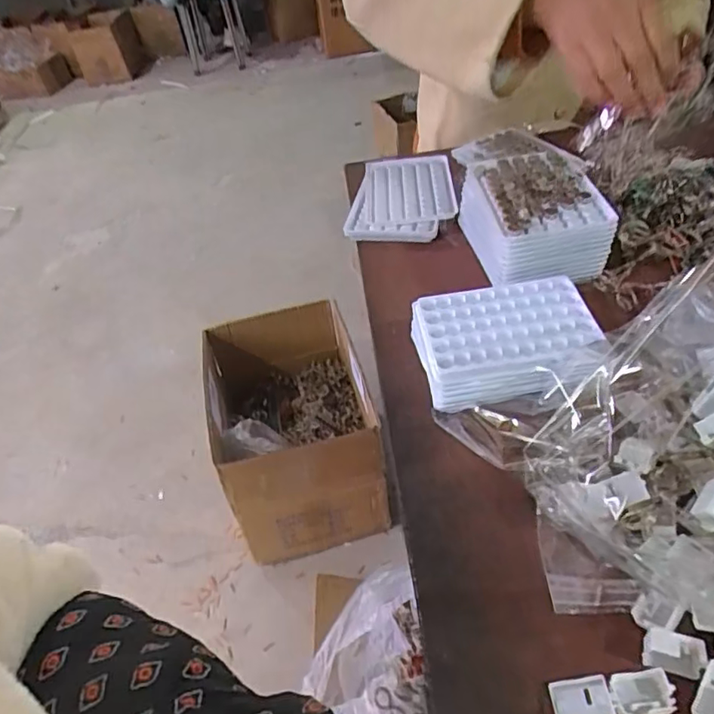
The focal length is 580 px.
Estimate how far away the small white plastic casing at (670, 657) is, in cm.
28.3
